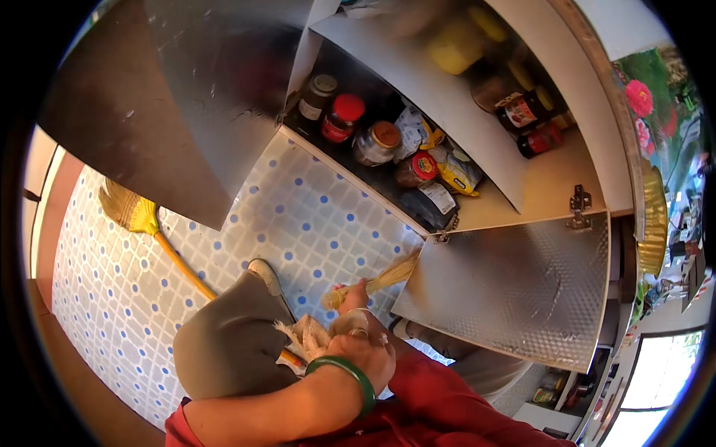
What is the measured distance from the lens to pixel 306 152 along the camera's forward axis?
691 millimetres

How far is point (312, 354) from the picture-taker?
21.3 cm

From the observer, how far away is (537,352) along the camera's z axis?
0.823 ft

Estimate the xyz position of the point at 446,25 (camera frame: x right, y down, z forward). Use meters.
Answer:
(0.178, -0.474, 0.372)

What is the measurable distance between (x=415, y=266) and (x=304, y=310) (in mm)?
380

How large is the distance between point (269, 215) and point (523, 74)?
0.782 metres

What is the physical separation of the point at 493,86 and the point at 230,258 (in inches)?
33.19

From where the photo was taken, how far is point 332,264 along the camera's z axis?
684mm

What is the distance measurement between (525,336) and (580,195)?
307mm

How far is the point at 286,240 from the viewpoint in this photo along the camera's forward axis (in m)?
0.632

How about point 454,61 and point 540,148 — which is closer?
point 454,61

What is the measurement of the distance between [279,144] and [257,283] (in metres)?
0.422

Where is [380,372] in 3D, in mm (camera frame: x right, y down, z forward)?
(7, 148, 191)

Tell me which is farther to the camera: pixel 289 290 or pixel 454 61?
pixel 289 290

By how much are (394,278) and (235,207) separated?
20.24 inches

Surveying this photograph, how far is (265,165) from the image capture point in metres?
0.623

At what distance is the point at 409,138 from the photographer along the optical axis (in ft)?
1.918

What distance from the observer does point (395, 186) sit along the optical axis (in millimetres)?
723

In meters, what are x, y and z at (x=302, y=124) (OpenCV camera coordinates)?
(-0.212, -0.296, 0.619)

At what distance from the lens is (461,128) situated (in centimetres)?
43.5
